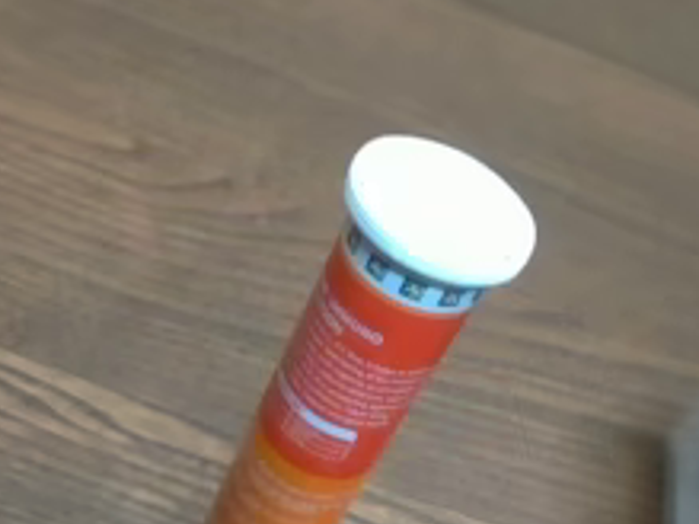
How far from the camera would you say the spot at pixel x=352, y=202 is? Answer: Around 16.7 cm
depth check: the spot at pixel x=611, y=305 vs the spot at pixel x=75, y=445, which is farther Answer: The spot at pixel x=611, y=305
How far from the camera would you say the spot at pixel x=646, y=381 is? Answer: Around 39.6 cm
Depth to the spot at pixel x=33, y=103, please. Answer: Around 38.4 cm
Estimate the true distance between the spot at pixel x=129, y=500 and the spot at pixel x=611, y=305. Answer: Around 22.9 cm
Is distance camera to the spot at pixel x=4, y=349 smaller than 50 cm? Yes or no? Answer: Yes
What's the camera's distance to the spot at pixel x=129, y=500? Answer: Around 27.1 cm
